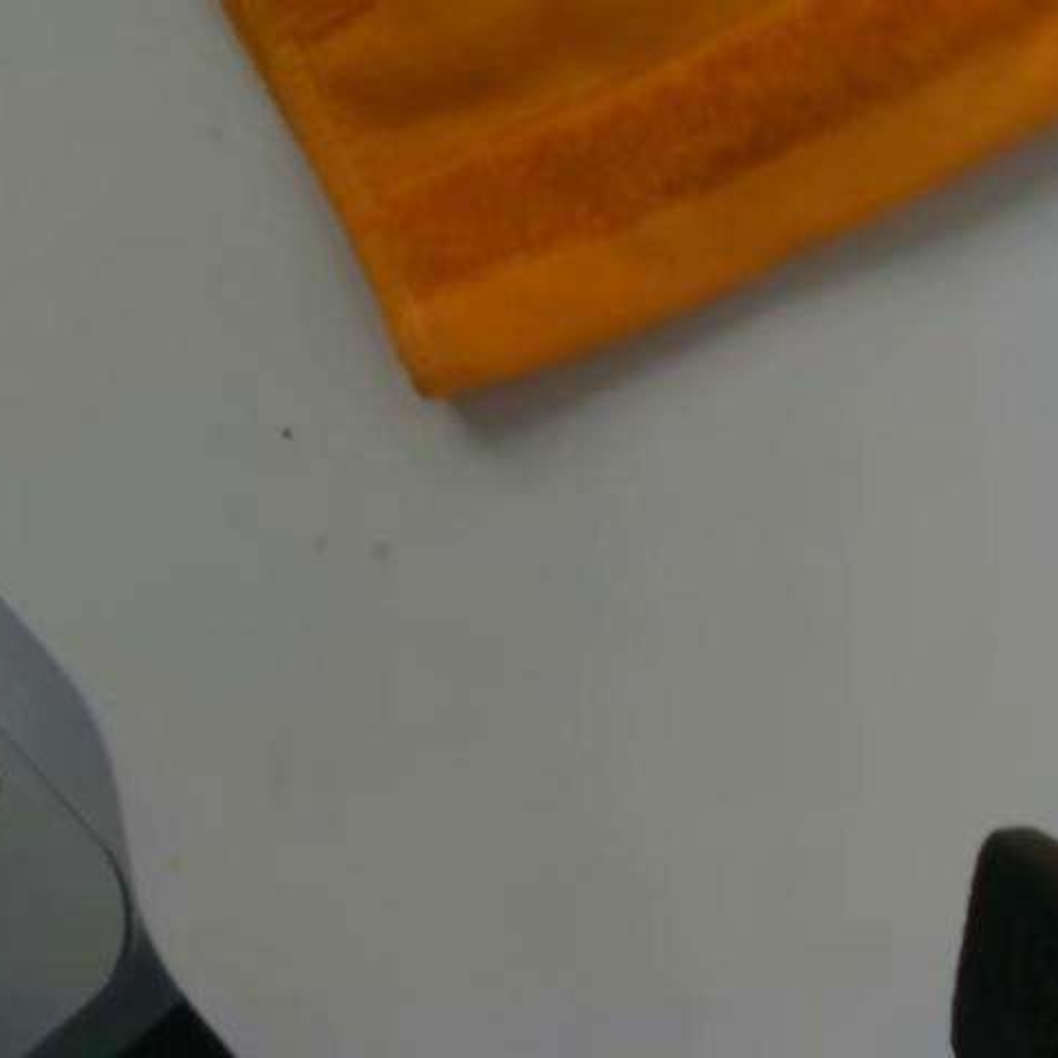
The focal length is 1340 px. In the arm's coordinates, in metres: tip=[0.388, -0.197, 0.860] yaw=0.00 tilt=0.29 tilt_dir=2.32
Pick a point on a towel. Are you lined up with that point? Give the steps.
Towel: pixel (554, 175)
Spot straight below the gripper: (534, 567)
Gap right in the picture ≈ 0.002 m
Gap up in the picture ≈ 0.070 m
Picture right, in the arm's axes = (cos(yaw), sin(yaw)) = (cos(0.00), sin(0.00)) = (1.000, 0.000)
Picture up, in the arm's axes = (-sin(yaw), cos(yaw)) = (0.000, 1.000)
Move = gap right × picture right + gap up × picture up = 0.002 × (1.000, 0.000) + 0.070 × (0.000, 1.000) = (0.002, 0.070) m
Goal = tip + move = (0.388, -0.197) + (0.002, 0.070) = (0.390, -0.127) m
Distance to move = √(0.002² + 0.070²) = 0.070 m
Lined up (within 0.02 m)? 0.070 ≥ 0.02, so no
